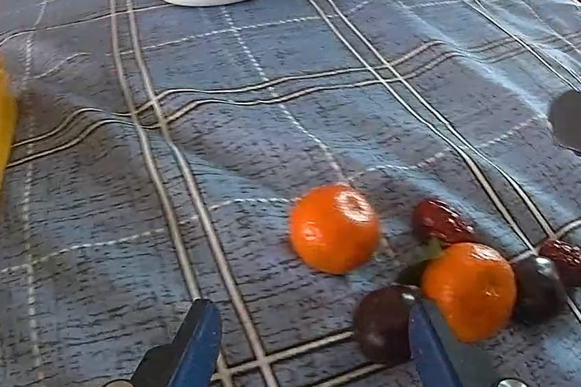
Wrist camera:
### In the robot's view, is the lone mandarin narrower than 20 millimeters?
no

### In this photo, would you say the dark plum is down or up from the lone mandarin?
down

